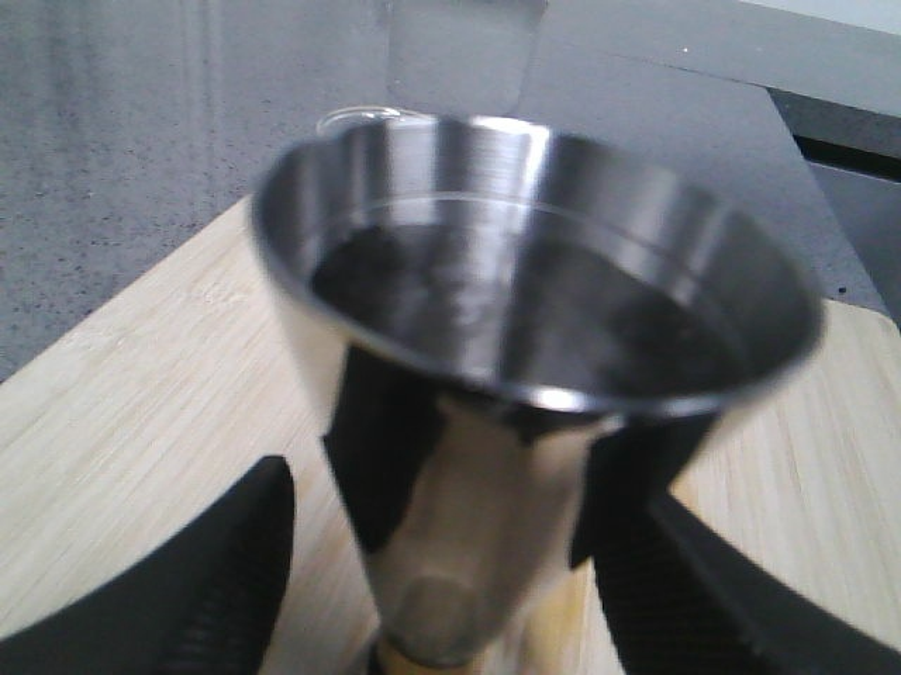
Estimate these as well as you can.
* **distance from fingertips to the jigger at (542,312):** 4 cm
